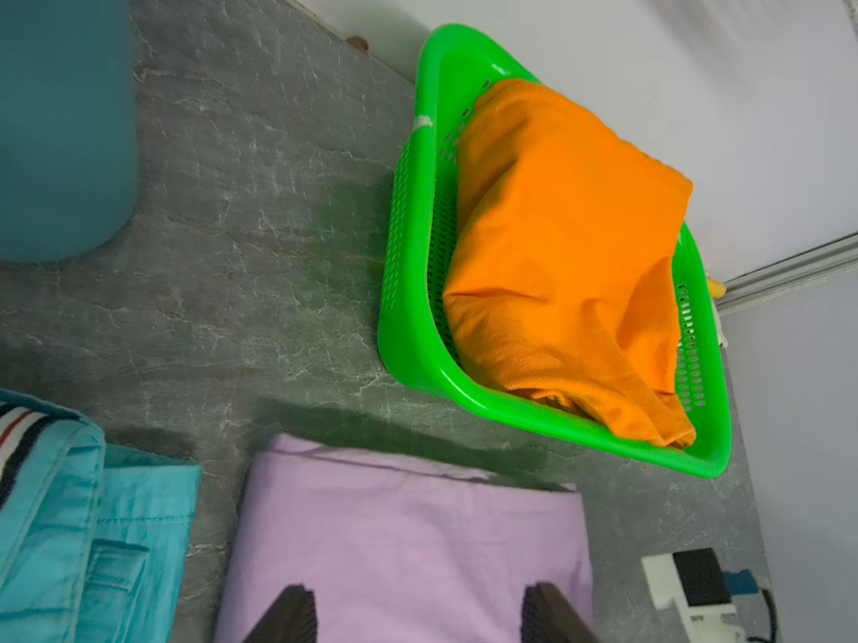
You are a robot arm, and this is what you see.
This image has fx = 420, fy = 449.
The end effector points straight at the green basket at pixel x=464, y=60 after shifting 4 centimeters to the right and 14 centimeters up.
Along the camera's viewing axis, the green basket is 30 centimeters out.
